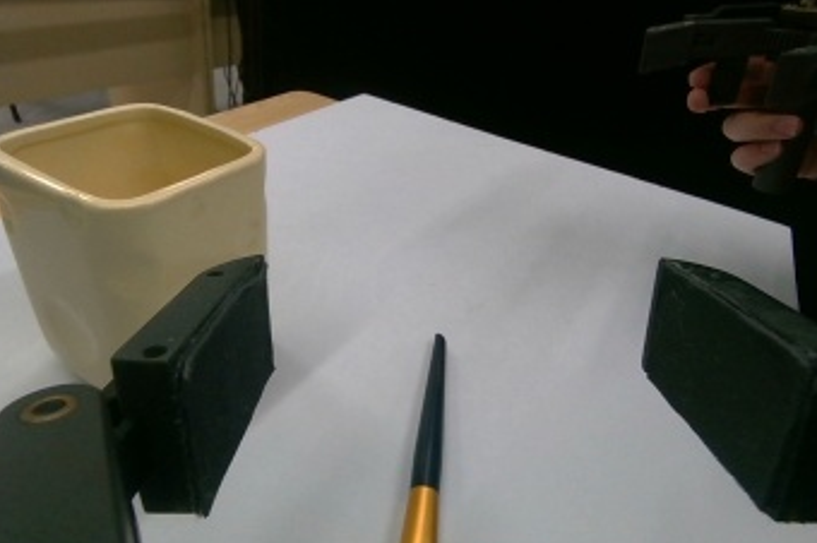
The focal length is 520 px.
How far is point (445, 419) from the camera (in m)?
0.26
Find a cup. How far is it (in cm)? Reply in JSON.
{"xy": [128, 181], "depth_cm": 25.2}
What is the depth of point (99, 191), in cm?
24.3
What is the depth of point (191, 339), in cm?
6.6
